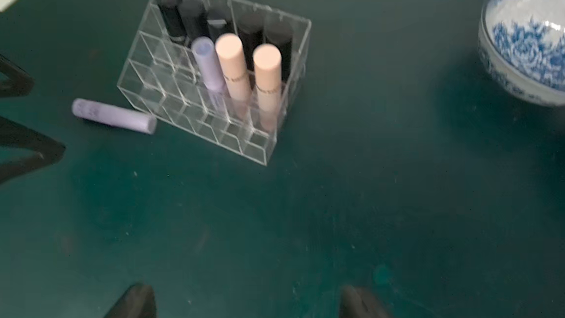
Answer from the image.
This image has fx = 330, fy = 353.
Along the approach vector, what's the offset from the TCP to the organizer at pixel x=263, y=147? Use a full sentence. Along the tool axis, the organizer at pixel x=263, y=147 sits beyond the tool tip by 19.3 cm.
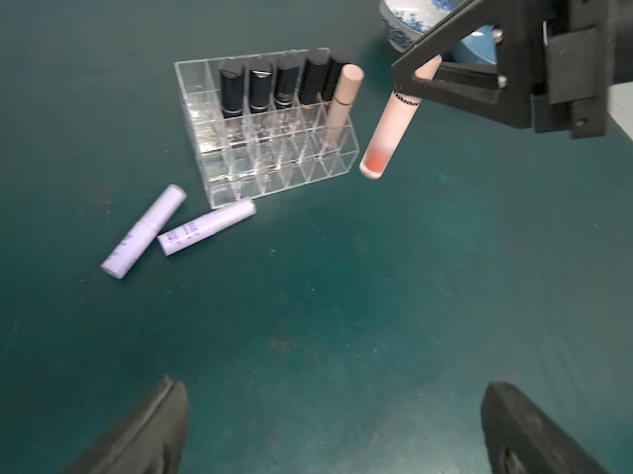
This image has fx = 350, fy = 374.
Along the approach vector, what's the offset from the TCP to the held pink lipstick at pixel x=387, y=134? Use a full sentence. Along the tool axis, the held pink lipstick at pixel x=387, y=134 sits beyond the tool tip by 15.7 cm.
